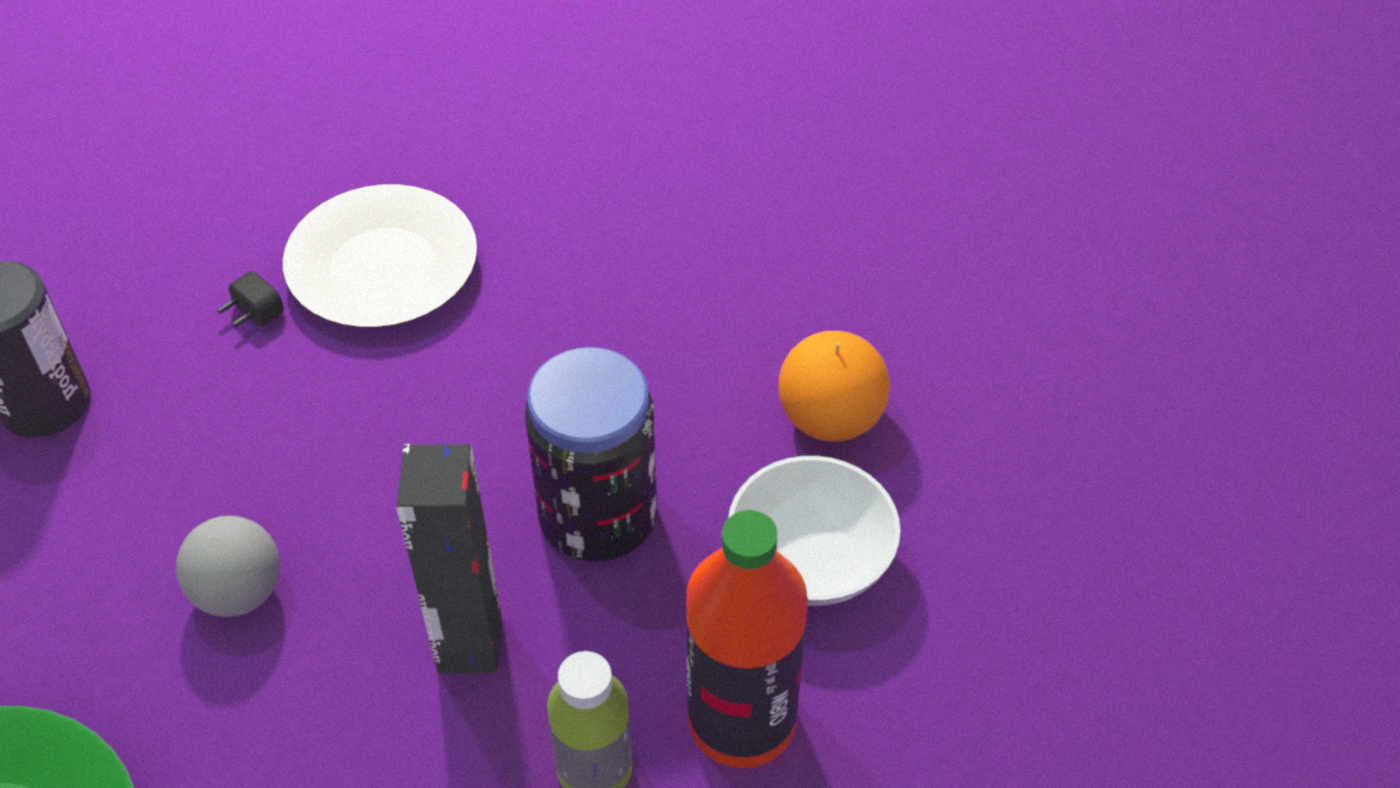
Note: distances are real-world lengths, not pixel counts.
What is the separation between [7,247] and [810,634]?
0.706m

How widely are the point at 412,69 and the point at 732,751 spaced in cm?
70.3

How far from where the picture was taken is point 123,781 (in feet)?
3.399

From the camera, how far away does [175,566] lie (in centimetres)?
115.6

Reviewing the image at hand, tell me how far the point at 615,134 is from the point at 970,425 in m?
0.402

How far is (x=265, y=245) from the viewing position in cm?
133.9

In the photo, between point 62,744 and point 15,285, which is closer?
point 62,744

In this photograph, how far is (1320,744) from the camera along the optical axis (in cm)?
107.5

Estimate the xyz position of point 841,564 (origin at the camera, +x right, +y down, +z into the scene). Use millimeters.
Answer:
(96, 115, 1153)

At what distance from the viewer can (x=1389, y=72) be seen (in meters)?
1.464

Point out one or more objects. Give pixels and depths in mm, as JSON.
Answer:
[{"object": "charger", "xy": [254, 300], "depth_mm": 1269}, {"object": "bowl", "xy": [826, 523], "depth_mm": 1173}]

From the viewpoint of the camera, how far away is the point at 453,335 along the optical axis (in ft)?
4.208

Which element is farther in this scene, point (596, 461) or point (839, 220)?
point (839, 220)

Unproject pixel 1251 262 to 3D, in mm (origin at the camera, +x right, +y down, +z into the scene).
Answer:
(429, -102, 1328)

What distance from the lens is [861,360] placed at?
1177mm

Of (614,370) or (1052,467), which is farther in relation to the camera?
(1052,467)

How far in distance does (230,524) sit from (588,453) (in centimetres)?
24.2

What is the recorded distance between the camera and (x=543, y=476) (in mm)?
1096
